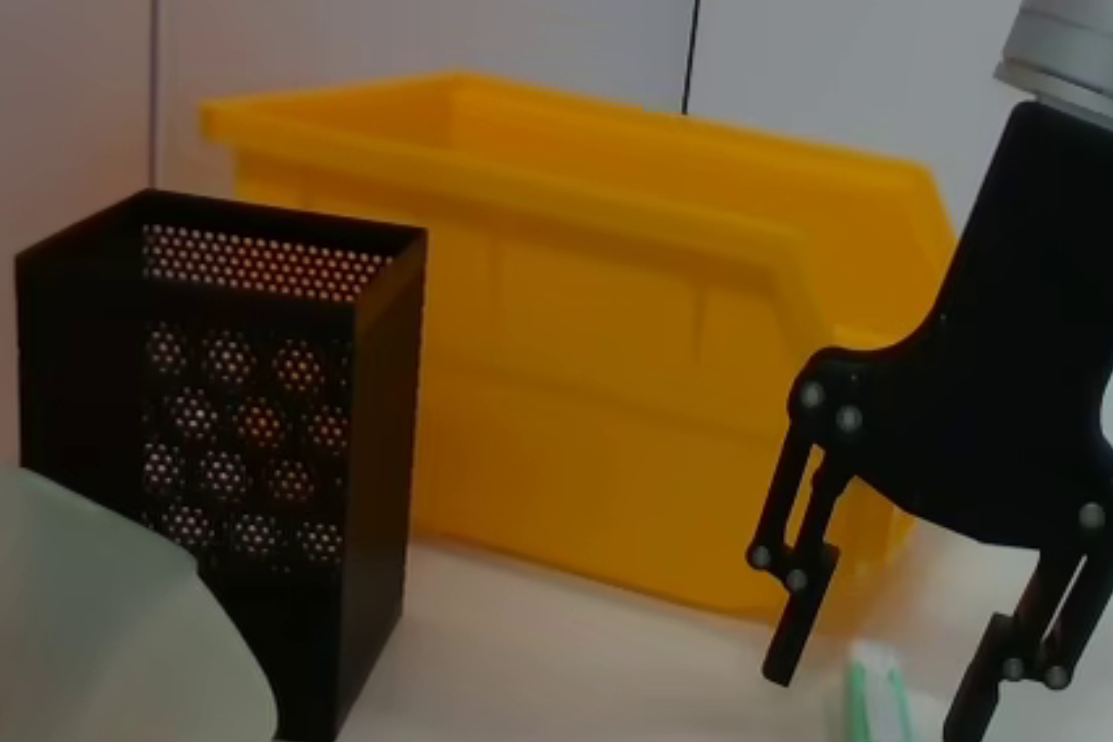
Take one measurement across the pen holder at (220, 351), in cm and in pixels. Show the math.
Real span ≈ 9.1 cm
Edges: (23, 453), (411, 478)
Span in pixels = √((411 - 23)² + (478 - 453)²) = 389 px
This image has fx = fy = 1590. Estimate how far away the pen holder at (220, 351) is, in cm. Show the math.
Distance from the camera = focal length × real span / span in pixels = 1590 × 9.1 / 389 = 37.2 cm
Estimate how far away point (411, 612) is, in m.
0.439
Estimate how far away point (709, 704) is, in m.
0.416
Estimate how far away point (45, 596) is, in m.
0.336
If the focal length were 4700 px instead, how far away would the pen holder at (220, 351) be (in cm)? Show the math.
Distance from the camera = focal length × real span / span in pixels = 4700 × 9.1 / 389 = 109.9 cm
